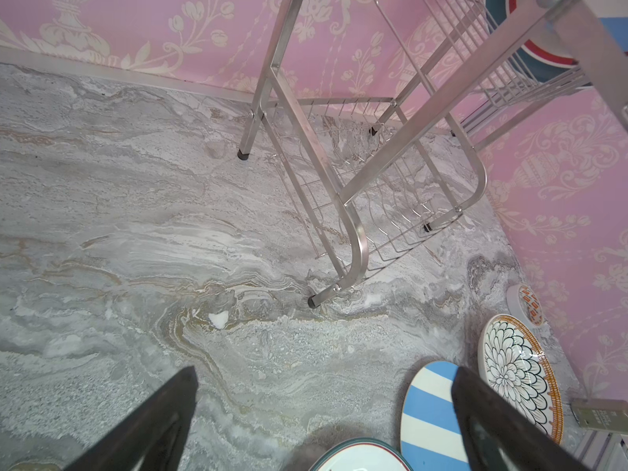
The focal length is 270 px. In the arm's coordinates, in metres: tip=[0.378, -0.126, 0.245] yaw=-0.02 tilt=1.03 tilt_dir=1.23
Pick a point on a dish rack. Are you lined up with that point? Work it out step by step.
Dish rack: at (375, 195)
Spot straight below the gripper: (216, 383)
Offset right in the image ≈ 0.239 m
Offset up in the image ≈ 0.299 m
Image right, in the arm's axes = (cos(yaw), sin(yaw)) = (cos(-0.02), sin(-0.02)) = (1.000, -0.020)
Image up, in the arm's axes = (-sin(yaw), cos(yaw)) = (0.020, 1.000)
Move = offset right × image right + offset up × image up = 0.239 × (1.000, -0.020) + 0.299 × (0.020, 1.000) = (0.245, 0.294) m
Goal = tip + move = (0.378, -0.126) + (0.245, 0.294) = (0.623, 0.168) m
Length of the move = √(0.245² + 0.294²) = 0.383 m
Lined up (within 0.02 m)? 0.383 ≥ 0.02, so no
